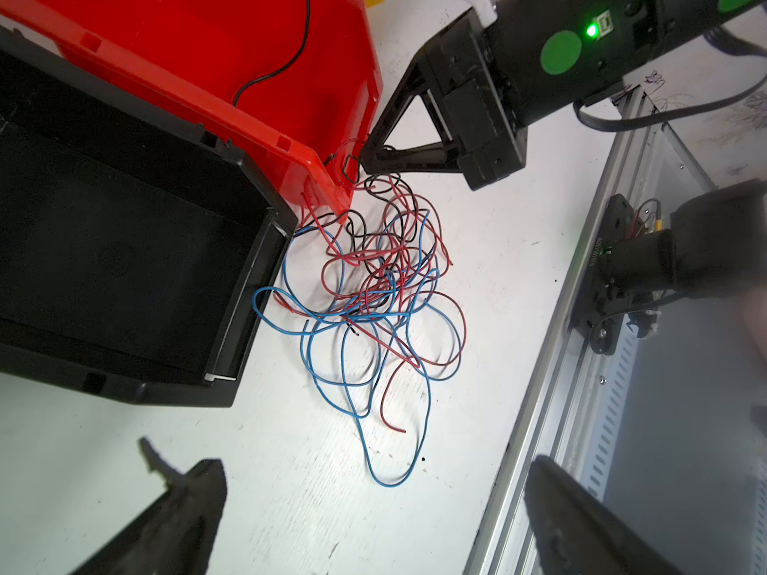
When you look at this photo, can you tell me which of the two, the red bin at (x=218, y=75) or the lit green lamp at (x=590, y=31), is positioned farther away from the camera that took it? -> The red bin sits farther back.
will need to grip the round green sticker at (x=561, y=45), how wide is it
Answer in millimetres. -> Looks like 16 millimetres.
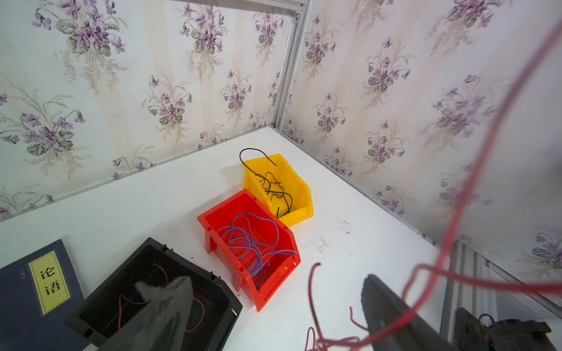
When you look at this photo, can you tell me which of the two, the red bin at (x=271, y=289) or the table at (x=152, y=197), is positioned farther away from the camera that took it? -> The table sits farther back.
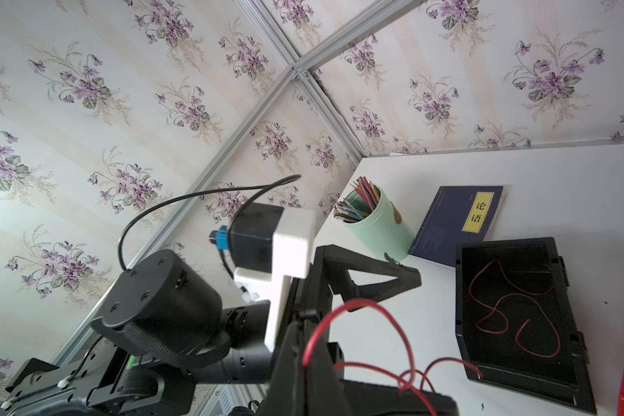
When you look at this photo, can you tell me which of the two, the mint cup at (x=381, y=235) or the black bin at (x=507, y=244), is positioned farther away from the camera that took it? -> The mint cup sits farther back.
